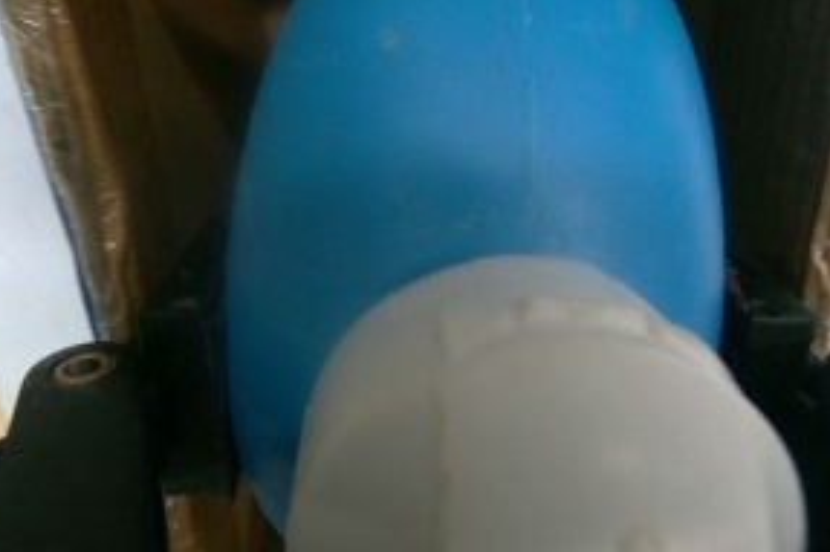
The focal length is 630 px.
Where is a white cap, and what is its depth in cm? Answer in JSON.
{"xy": [533, 423], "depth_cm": 4.9}
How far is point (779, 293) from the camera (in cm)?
7.2
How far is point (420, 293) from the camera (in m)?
0.063
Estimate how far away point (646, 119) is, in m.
0.069
